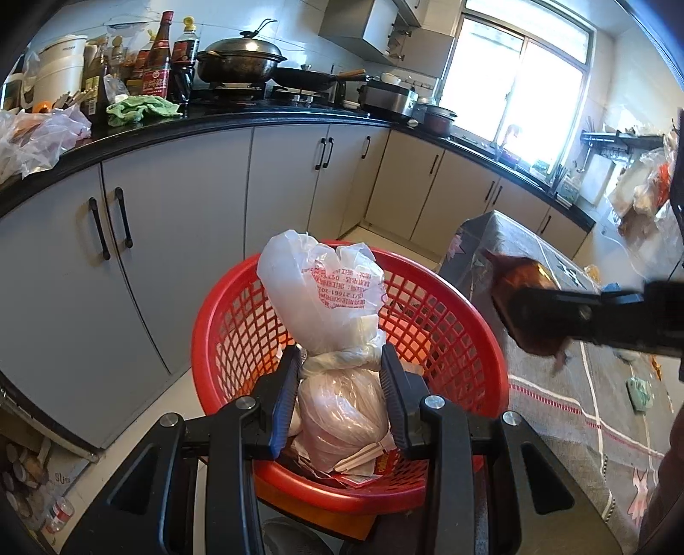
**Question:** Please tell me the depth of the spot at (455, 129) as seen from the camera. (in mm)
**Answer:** Roughly 1676 millimetres.

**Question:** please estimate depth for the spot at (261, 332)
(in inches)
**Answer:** 8.9 inches, roughly.

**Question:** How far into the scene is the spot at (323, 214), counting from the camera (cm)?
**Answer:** 120.7 centimetres.

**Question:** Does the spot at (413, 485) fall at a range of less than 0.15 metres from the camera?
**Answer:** Yep.

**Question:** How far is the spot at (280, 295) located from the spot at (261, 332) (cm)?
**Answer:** Straight line: 14.5 centimetres.

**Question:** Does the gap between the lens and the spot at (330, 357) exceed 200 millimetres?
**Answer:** Nope.

